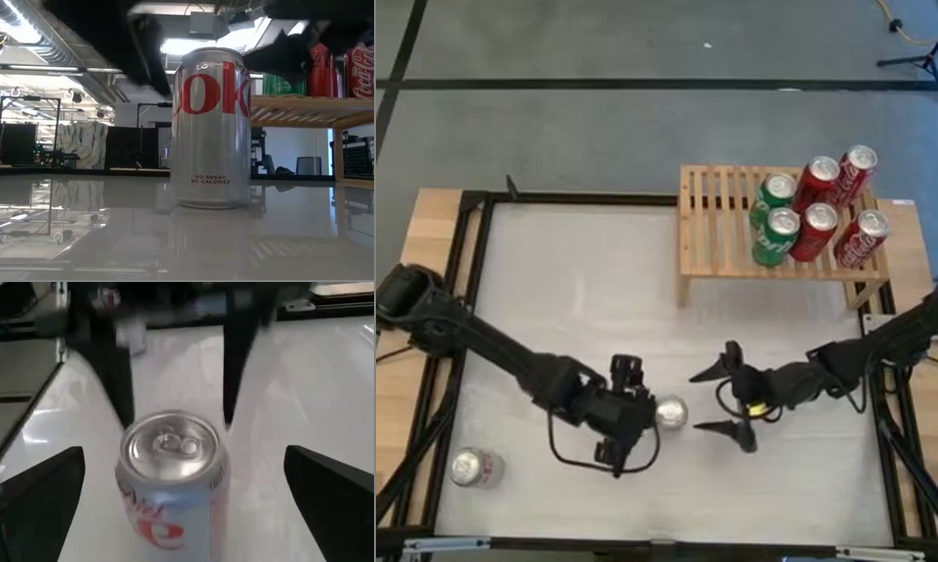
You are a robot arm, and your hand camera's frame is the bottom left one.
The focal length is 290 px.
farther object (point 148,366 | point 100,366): point 148,366
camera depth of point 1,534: 5.9 cm
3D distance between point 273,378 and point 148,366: 18.5 cm
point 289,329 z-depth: 51.1 cm
